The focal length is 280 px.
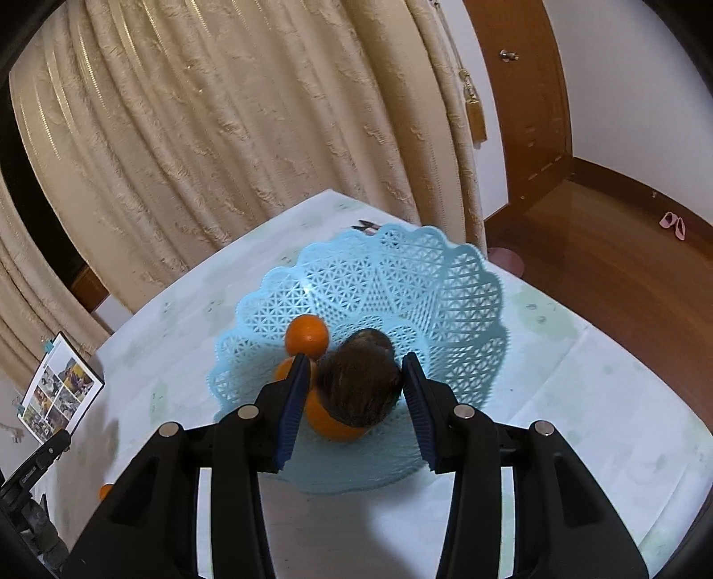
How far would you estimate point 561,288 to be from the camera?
98.9cm

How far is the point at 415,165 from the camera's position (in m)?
0.78

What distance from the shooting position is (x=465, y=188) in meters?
0.85

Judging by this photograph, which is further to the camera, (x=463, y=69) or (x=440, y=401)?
(x=463, y=69)

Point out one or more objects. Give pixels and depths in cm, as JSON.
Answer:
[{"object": "light-blue lattice basket", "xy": [428, 285], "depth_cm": 22.0}, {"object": "brown fuzzy fruit", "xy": [361, 392], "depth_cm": 10.2}, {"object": "oranges", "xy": [306, 335], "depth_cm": 21.0}]

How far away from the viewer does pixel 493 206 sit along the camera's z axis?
123.5 cm

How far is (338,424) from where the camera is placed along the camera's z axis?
0.15 meters

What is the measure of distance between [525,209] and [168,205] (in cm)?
176.3

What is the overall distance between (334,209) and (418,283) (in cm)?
26.4

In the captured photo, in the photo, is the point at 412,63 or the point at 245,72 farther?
the point at 412,63

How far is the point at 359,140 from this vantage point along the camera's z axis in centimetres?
69.5

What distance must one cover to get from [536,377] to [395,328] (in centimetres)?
12.0

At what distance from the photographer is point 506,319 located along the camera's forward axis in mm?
190

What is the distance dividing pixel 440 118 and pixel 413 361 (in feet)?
2.75

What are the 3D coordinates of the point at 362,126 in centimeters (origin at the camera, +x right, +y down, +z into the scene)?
(2.4, -46.7, 67.2)

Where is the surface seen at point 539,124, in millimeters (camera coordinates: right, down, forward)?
(1113, -1005, 1121)

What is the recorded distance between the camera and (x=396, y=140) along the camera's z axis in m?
0.74
